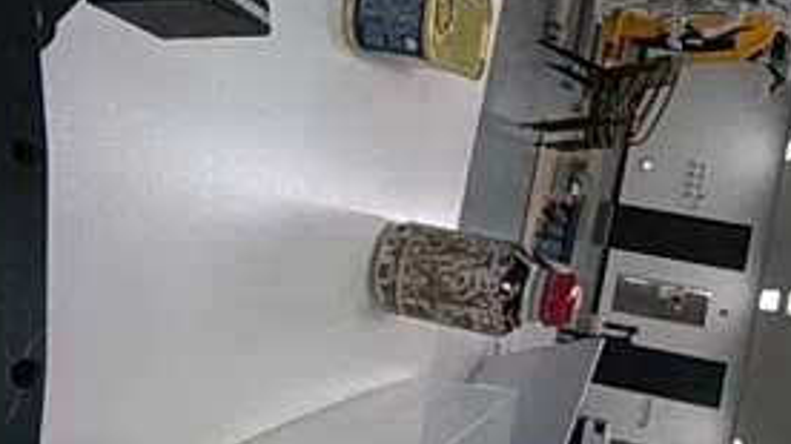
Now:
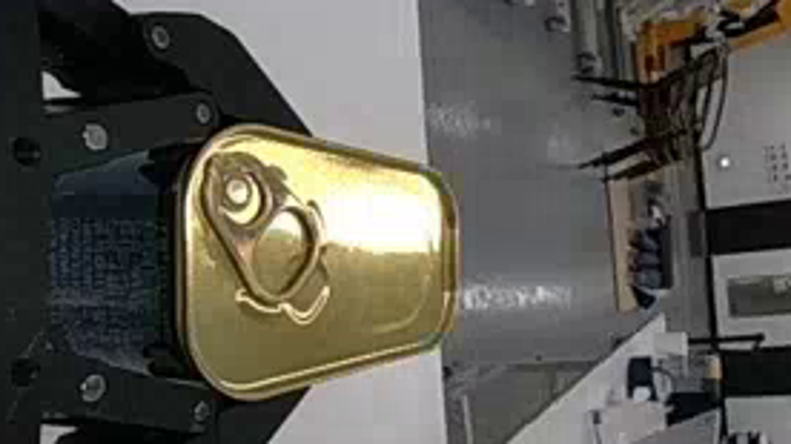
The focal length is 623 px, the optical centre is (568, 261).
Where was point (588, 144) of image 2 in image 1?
[532, 107]
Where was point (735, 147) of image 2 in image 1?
[660, 154]
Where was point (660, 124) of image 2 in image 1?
[604, 108]
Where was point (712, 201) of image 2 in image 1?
[624, 198]
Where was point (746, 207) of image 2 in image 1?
[653, 212]
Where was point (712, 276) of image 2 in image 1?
[605, 265]
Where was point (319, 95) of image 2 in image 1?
hidden
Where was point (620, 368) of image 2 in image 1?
hidden
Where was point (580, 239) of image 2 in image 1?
[500, 192]
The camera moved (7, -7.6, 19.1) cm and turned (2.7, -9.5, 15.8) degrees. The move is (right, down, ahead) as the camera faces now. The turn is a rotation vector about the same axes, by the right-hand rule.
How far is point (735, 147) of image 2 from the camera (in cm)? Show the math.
Match in image 1: (660, 154)
Lens distortion: small
Corrected for the turn = (660, 154) rotated by (-2.7, 9.5, -15.8) degrees = (737, 145)
Shift in x = 737 - 735 = 2 px, too small to triangulate
Depth ≈ 947.7 cm
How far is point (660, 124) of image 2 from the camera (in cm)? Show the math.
Match in image 1: (604, 108)
Lens distortion: small
Corrected for the turn = (604, 108) rotated by (-2.7, 9.5, -15.8) degrees = (667, 118)
Shift in x = 667 - 660 = 7 px, too small to triangulate
Depth ≈ 368.0 cm
